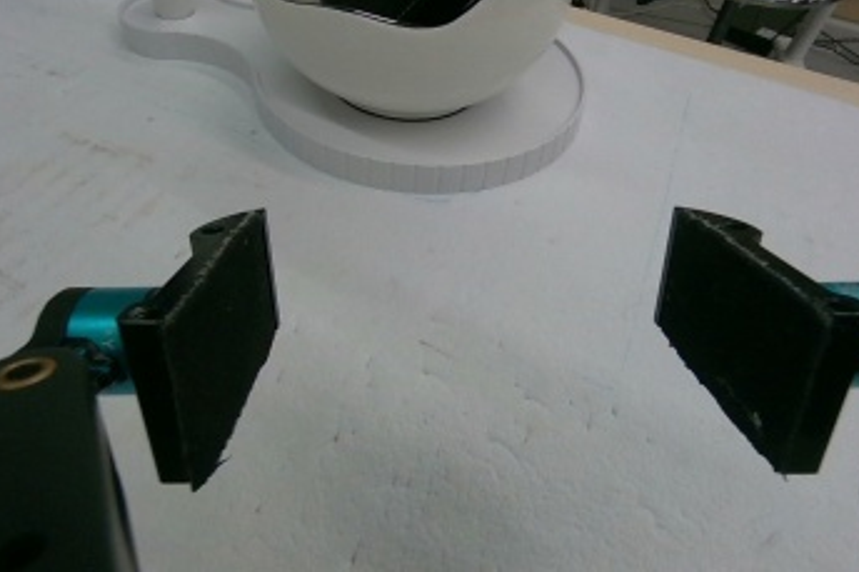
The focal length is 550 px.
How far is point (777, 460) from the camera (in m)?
0.08
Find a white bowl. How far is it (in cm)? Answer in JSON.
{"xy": [408, 71], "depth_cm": 19.8}
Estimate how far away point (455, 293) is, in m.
0.20
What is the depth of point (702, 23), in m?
1.87
